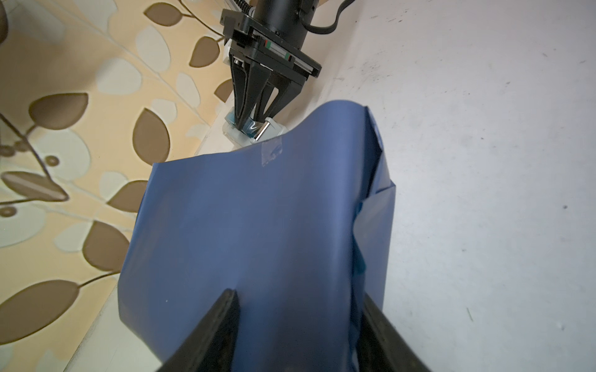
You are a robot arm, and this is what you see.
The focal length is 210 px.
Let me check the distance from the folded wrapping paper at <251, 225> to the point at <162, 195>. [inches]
5.5 inches
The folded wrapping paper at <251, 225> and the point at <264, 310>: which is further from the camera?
the folded wrapping paper at <251, 225>
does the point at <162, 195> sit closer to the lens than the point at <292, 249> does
no
